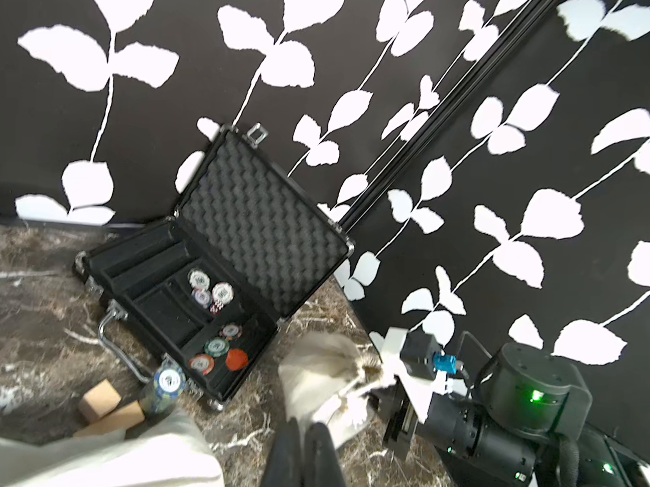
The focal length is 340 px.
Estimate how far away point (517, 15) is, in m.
0.724
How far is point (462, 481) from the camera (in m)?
0.781
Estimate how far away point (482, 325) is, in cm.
76.7
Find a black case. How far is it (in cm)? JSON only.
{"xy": [246, 228], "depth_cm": 63.1}
